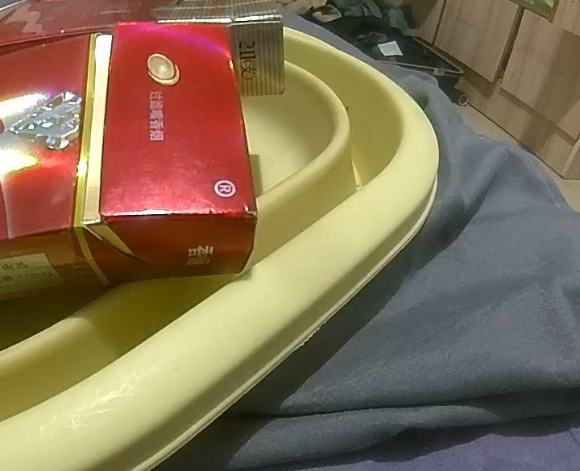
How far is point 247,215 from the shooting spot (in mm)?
83

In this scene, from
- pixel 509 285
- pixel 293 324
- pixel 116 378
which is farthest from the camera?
pixel 509 285

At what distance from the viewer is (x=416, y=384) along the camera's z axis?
127mm

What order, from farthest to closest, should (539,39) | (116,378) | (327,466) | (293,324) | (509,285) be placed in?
(539,39) > (509,285) > (327,466) > (293,324) > (116,378)

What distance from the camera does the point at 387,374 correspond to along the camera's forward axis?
0.13m

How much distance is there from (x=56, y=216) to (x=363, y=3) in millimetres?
1820

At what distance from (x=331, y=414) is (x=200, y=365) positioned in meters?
0.06

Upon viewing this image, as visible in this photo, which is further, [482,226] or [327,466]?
[482,226]

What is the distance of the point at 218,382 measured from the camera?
78mm

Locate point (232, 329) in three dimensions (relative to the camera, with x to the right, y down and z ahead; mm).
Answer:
(-9, 15, 81)

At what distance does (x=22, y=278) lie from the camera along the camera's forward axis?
8.5 cm

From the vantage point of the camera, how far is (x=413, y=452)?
12.4cm

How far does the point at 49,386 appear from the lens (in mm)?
79

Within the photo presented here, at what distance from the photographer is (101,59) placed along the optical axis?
9.9 centimetres

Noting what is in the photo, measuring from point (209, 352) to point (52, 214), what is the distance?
36 millimetres

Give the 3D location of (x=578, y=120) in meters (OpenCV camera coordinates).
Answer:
(0.889, -0.403, 1.340)

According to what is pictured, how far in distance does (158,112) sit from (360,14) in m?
1.74

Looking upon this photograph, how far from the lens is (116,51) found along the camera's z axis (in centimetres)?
10.0

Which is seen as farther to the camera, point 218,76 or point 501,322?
point 501,322

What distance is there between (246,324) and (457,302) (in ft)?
0.31

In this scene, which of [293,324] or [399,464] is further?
[399,464]

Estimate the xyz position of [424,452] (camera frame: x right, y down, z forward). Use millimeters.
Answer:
(39, 57, 125)

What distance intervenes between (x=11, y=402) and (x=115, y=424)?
2.5 centimetres
